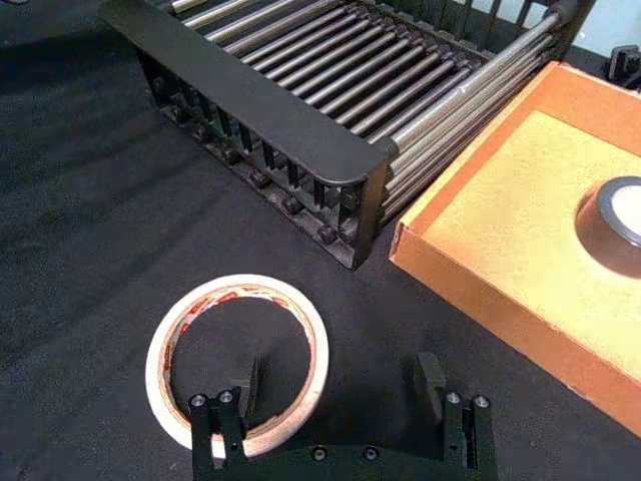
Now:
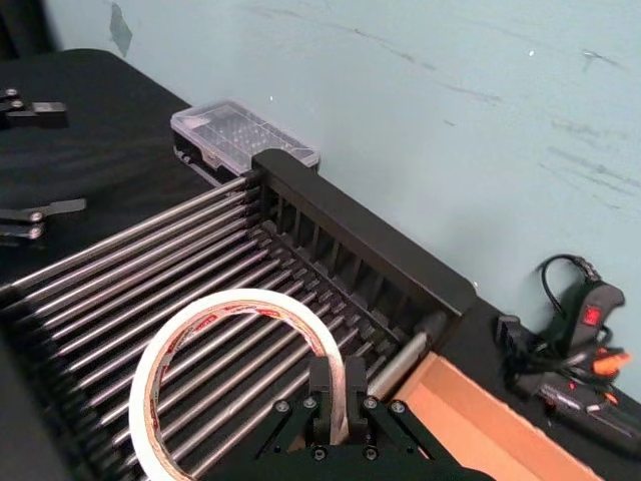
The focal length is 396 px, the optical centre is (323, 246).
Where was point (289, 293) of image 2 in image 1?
[398, 48]
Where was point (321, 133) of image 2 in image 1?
out of view
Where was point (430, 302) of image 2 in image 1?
out of view
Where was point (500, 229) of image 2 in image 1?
out of view
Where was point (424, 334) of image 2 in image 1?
[555, 15]
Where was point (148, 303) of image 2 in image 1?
[269, 60]
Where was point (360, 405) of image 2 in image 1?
on the gripper
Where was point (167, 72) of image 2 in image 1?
out of view
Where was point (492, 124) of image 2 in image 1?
out of view
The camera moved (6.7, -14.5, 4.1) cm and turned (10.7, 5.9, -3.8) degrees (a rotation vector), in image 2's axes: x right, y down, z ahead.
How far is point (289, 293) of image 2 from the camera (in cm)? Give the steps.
Same point in image 1: (398, 48)
Lens distortion: small
Without the rotation = (398, 48) rotated by (-10.7, -5.9, 3.8) degrees = (362, 139)
Disparity in y = 139 - 293 = -154 px
Pixels from centre = 139 - 246 = -107 px
Depth = (focal length * move down - pixels from centre * move ahead) / disparity = (396 * (-14.5) - (-107) * 4.1) / (-154) = (-5742 - (-438.7)) / (-154) = -5303.3 / (-154) = 34.4 cm
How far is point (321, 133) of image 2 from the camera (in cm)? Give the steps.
Same point in image 1: out of view, so can't triangulate
Depth ~ 42.4 cm
